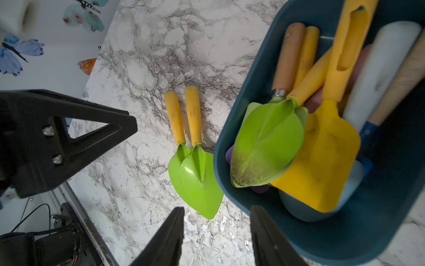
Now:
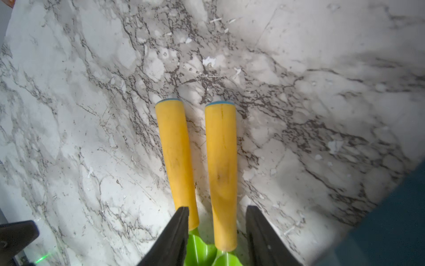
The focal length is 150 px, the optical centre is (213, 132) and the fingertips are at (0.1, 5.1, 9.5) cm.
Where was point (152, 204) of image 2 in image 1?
[165, 150]
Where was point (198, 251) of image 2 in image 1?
[185, 152]
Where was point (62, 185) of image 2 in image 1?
[114, 159]
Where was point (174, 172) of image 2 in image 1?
[172, 119]
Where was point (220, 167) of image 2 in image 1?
[191, 110]
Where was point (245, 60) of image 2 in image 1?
[201, 69]
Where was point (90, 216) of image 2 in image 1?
[131, 171]
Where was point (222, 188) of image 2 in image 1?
[192, 118]
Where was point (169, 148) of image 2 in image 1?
[170, 110]
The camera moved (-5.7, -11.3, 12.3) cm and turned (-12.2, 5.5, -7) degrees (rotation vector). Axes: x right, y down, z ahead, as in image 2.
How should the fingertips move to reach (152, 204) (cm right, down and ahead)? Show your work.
Match in image 1: (165, 150)
Lens distortion: small
With the camera's turn undone = (165, 150) rotated by (12.2, -5.5, 7) degrees = (149, 111)
Parallax in y = 111 - 204 = -93 px
Pixels from centre = 111 - 132 = -21 px
Depth = (focal length × move down - pixels from centre × move ahead) / parallax = (150 × (-11.3) - (-21) × 12.3) / (-93) = (-1695 - (-258.3)) / (-93) = -1436.7 / (-93) = 15.4 cm
Right of the camera ≈ -6.3 cm
Down from the camera ≈ 7.0 cm
From the fingertips = (right, down, depth) - fingertips = (-6.3, 7.0, 15.4) - (0.1, 5.1, 9.5) = (-6.4, 1.9, 5.9) cm
Between the fingers? no
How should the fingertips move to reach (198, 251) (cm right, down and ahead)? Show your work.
Match in image 1: (185, 152)
Lens distortion: small
With the camera's turn undone = (185, 152) rotated by (12.2, -5.5, 7) degrees = (170, 116)
Parallax in y = 116 - 251 = -135 px
Pixels from centre = 116 - 132 = -16 px
Depth = (focal length × move down - pixels from centre × move ahead) / parallax = (150 × (-11.3) - (-16) × 12.3) / (-135) = (-1695 - (-196.8)) / (-135) = -1498.2 / (-135) = 11.1 cm
Right of the camera ≈ -1.1 cm
Down from the camera ≈ 8.3 cm
From the fingertips = (right, down, depth) - fingertips = (-1.1, 8.3, 11.1) - (0.1, 5.1, 9.5) = (-1.2, 3.2, 1.6) cm
Between the fingers? no
